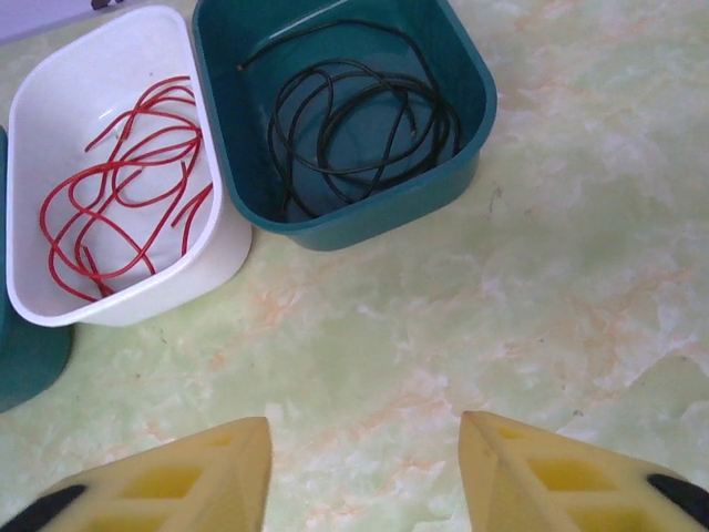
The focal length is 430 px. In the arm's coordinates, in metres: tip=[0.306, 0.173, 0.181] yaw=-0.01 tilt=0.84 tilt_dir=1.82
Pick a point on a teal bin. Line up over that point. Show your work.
Teal bin: at (229, 28)
Going straight down, the gripper lands at: (447, 434)
Error right in the picture ≈ -0.140 m
Error up in the picture ≈ 0.309 m
Picture right, in the arm's axes = (cos(yaw), sin(yaw)) = (cos(-0.01), sin(-0.01)) = (1.000, -0.010)
Picture up, in the arm's axes = (-sin(yaw), cos(yaw)) = (0.010, 1.000)
Move = error right × picture right + error up × picture up = -0.140 × (1.000, -0.010) + 0.309 × (0.010, 1.000) = (-0.137, 0.310) m
Goal = tip + move = (0.306, 0.173) + (-0.137, 0.310) = (0.169, 0.483) m
Distance to move = √((-0.137)² + 0.310²) = 0.339 m
Lined up already (within 0.02 m)? 0.339 ≥ 0.02, so no
